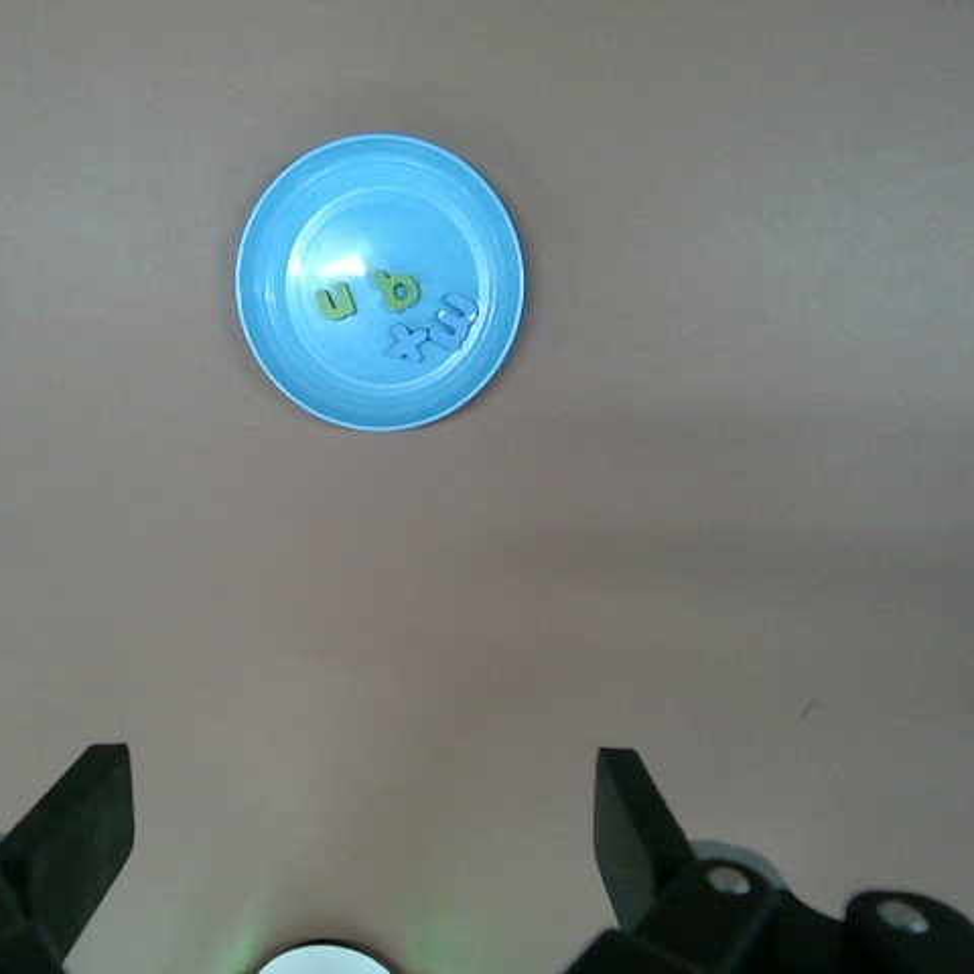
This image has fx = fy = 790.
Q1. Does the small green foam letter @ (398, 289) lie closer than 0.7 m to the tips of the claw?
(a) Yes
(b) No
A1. (a)

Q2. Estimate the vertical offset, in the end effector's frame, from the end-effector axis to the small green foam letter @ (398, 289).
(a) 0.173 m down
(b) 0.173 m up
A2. (b)

